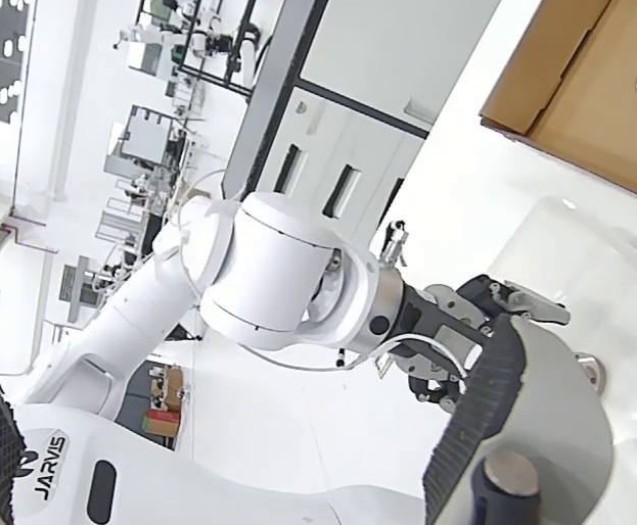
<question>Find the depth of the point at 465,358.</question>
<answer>40 cm</answer>
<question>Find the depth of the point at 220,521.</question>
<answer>44 cm</answer>
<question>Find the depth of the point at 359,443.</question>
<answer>217 cm</answer>
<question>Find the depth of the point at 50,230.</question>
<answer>560 cm</answer>
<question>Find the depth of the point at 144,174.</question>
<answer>424 cm</answer>
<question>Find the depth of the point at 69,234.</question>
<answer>565 cm</answer>
